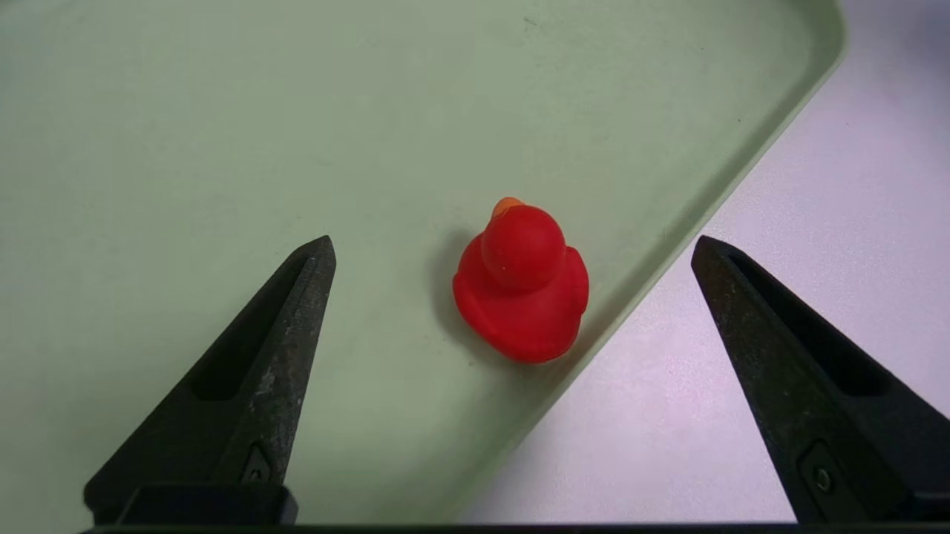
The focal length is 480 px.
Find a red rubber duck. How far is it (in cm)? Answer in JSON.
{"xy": [519, 282], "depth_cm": 15.0}
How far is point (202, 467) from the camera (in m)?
0.063
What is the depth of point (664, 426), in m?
0.176
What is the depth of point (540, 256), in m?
0.143
